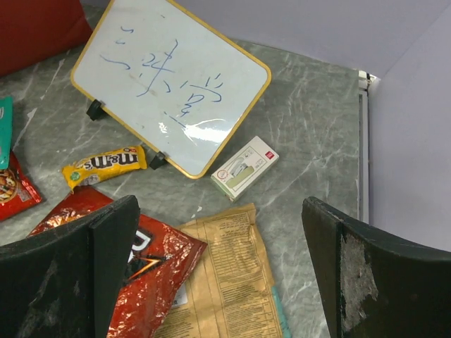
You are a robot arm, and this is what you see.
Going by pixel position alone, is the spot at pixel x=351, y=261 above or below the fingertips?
below
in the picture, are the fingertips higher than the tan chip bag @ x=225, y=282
yes
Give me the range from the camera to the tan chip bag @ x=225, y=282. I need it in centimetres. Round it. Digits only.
39
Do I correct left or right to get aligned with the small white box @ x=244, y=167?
right
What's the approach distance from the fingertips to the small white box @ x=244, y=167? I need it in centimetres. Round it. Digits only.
21
